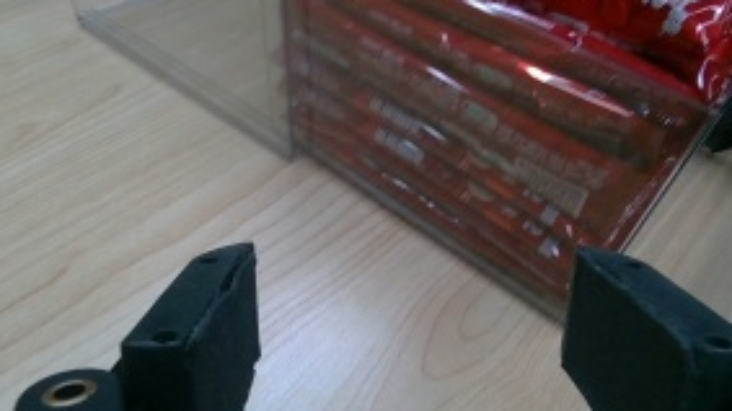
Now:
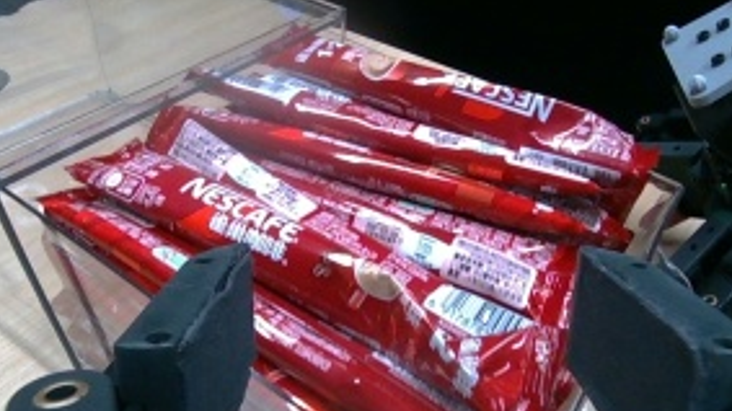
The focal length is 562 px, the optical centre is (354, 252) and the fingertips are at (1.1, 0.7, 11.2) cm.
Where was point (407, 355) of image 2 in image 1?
[618, 22]
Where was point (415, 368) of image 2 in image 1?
[624, 30]
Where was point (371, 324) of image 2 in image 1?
[585, 3]
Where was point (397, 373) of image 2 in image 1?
[606, 44]
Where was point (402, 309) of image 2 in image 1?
out of view
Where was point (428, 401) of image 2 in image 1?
[633, 54]
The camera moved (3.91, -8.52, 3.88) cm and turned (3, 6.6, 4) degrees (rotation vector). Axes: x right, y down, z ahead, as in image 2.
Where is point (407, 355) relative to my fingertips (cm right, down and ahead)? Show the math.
Same point in image 1: (618, 22)
Lens distortion: small
With the camera's turn undone = (618, 22) rotated by (-3, -6.6, -4) degrees = (524, 50)
Disparity in y = 50 − 355 = -305 px
Pixels from centre = 50 − 252 = -202 px
Depth = (focal length × move down − pixels from centre × move ahead) / disparity = (562 × (-8.52) − (-202) × 3.88) / (-305) = (-4788.24 − (-783.76)) / (-305) = -4004.48 / (-305) = 13.1 cm
Right of the camera = (x − centre x) × depth / focal length = (407 − 354) × 13.1 / 562 = 1.2 cm
Down from the camera = (y − centre y) × depth / focal length = (355 − 252) × 13.1 / 562 = 2.4 cm
Offset = (right, down, depth) − fingertips = (1.2, 2.4, 13.1) − (1.1, 0.7, 11.2) = (0.1, 1.7, 1.9) cm
Would closing now pinch that exact spot? no
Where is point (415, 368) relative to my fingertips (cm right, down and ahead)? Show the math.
Same point in image 1: (624, 30)
Lens distortion: small
With the camera's turn undone = (624, 30) rotated by (-3, -6.6, -4) degrees = (530, 57)
Disparity in y = 57 − 368 = -311 px
Pixels from centre = 57 − 252 = -195 px
Depth = (focal length × move down − pixels from centre × move ahead) / disparity = (562 × (-8.52) − (-195) × 3.88) / (-311) = (-4788.24 − (-756.6)) / (-311) = -4031.64 / (-311) = 13.0 cm
Right of the camera = (x − centre x) × depth / focal length = (415 − 354) × 13.0 / 562 = 1.4 cm
Down from the camera = (y − centre y) × depth / focal length = (368 − 252) × 13.0 / 562 = 2.7 cm
Offset = (right, down, depth) − fingertips = (1.4, 2.7, 13.0) − (1.1, 0.7, 11.2) = (0.3, 2.0, 1.8) cm
Would closing now pinch that exact spot? no
